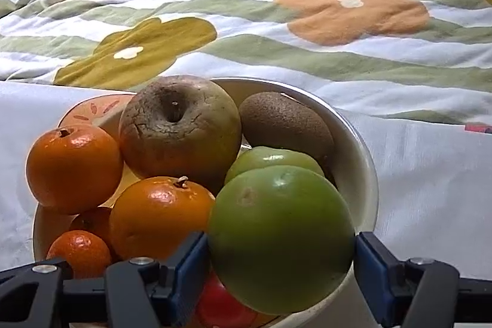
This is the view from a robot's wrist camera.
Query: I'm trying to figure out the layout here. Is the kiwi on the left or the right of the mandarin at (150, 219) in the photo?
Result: right
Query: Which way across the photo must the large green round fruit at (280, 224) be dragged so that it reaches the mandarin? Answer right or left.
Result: left
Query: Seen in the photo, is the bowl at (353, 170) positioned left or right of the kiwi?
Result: right
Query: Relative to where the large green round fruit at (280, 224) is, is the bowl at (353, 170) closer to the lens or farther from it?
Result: farther
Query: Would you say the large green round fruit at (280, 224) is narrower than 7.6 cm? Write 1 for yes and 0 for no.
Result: 1
